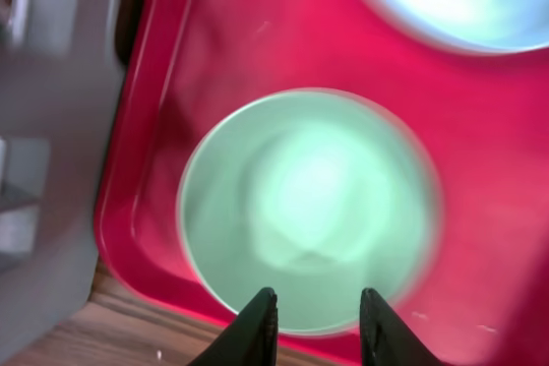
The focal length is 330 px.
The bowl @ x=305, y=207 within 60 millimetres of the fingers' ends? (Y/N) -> N.
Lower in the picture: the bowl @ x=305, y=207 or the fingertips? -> The fingertips.
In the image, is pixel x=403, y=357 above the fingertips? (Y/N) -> N.
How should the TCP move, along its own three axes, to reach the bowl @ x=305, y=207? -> Left by 9 millimetres; down by 31 millimetres; forward by 112 millimetres.
